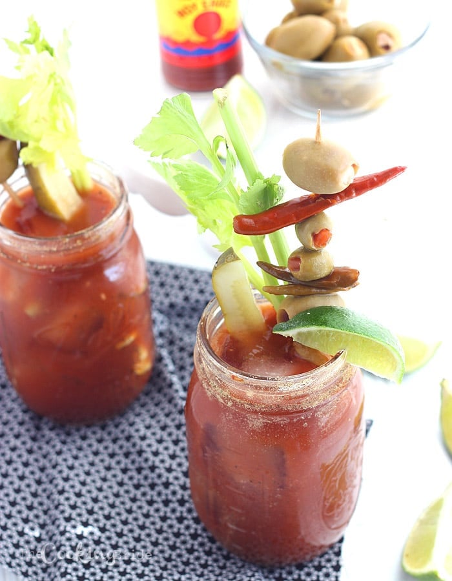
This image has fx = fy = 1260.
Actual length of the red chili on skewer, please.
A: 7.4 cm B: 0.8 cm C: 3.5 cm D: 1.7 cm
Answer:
A
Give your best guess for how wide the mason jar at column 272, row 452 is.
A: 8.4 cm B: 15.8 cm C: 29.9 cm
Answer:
A
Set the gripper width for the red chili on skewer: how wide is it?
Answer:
0.8 cm
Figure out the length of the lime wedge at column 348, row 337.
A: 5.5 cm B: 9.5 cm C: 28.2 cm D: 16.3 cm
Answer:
A
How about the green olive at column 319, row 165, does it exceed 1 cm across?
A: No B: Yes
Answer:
B
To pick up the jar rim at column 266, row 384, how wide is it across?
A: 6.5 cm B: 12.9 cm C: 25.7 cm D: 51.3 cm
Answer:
A
